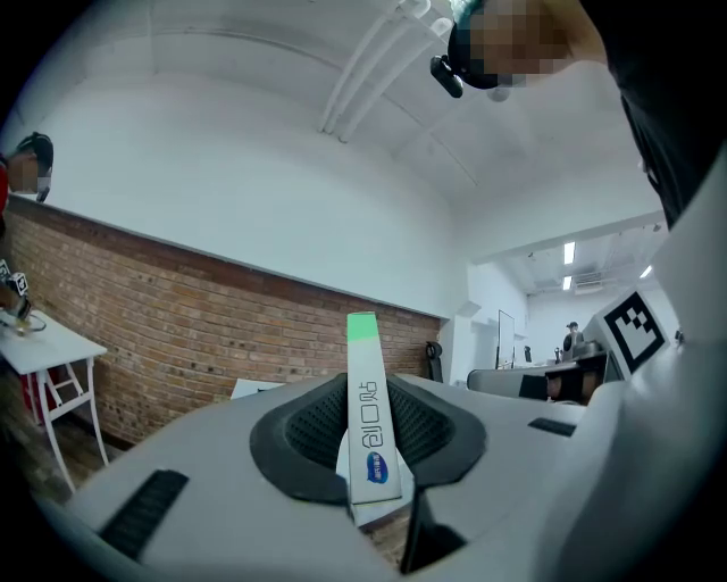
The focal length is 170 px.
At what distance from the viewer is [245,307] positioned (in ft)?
2.95

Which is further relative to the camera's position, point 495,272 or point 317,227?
point 495,272

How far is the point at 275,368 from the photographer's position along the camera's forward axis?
934 millimetres

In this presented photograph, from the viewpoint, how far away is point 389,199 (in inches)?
58.44

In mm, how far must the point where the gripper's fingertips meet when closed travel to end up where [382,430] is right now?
40

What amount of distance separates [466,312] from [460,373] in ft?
2.28

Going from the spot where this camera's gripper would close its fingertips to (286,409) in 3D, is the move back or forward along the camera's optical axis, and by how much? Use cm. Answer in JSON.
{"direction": "back", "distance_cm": 4.7}

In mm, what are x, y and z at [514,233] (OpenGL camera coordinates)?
(1518, 571, -1361)

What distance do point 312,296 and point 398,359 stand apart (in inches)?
36.78

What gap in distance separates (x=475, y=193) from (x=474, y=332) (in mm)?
1805

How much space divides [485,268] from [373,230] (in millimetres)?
2294

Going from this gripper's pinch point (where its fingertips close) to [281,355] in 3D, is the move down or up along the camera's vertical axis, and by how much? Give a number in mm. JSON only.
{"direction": "down", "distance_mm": 354}

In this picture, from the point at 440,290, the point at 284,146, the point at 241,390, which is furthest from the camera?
the point at 440,290

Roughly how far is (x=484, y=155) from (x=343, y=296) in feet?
7.52

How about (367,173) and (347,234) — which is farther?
(367,173)

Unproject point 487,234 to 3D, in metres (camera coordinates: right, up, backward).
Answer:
(1.374, 0.613, -1.612)

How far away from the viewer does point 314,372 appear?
105.8 cm

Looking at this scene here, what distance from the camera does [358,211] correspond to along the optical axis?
1.27 m

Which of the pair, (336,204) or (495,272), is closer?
(336,204)

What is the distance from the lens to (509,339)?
2.42m

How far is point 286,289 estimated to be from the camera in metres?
1.05

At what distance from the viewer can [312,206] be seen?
1073 millimetres

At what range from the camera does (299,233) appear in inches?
39.47

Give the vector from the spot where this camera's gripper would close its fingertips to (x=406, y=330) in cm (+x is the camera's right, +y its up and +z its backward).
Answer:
(38.6, -32.5, -144.4)

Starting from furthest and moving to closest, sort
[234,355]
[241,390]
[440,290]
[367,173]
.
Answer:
[440,290] → [367,173] → [234,355] → [241,390]

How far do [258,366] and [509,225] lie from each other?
2490 millimetres

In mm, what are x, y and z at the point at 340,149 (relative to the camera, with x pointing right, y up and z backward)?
(-211, 1247, -1263)
